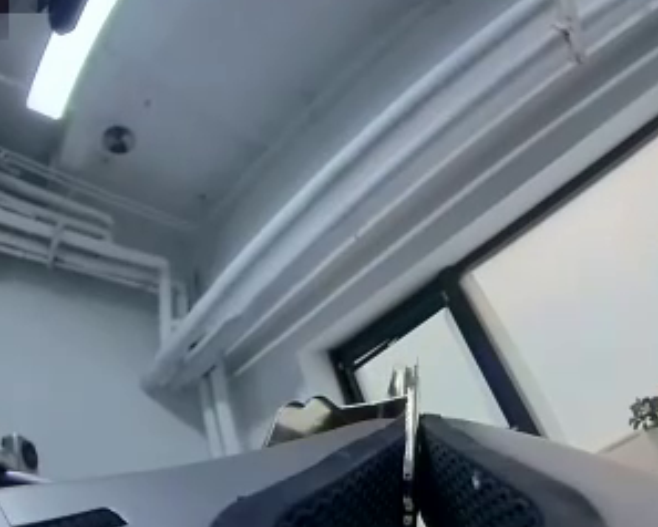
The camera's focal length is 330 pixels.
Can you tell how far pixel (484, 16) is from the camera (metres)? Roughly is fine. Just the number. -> 1.44
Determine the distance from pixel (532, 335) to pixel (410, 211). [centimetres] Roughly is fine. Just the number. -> 86
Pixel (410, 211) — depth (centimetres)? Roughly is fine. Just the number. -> 159
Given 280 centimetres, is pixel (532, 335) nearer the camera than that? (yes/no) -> yes
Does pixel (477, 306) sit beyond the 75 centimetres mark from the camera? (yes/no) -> yes
